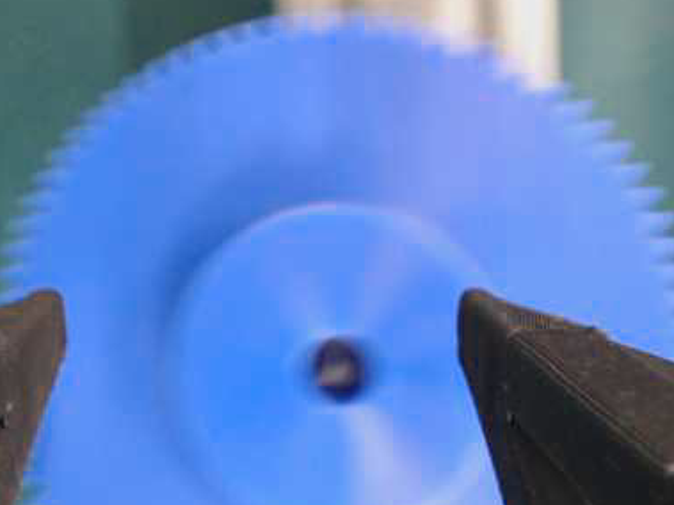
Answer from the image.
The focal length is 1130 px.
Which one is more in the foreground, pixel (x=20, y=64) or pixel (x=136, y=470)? pixel (x=136, y=470)
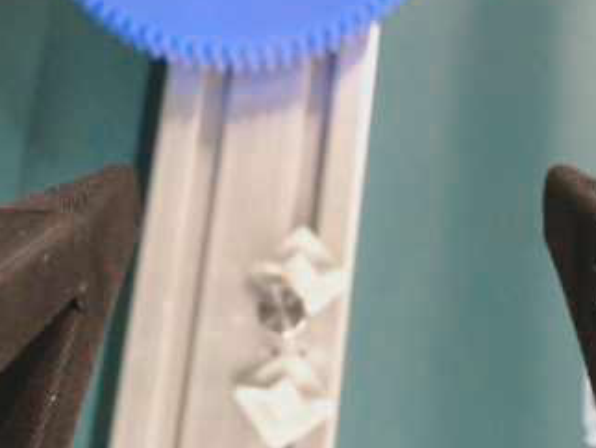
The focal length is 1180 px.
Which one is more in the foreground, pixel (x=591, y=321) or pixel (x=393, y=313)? pixel (x=591, y=321)
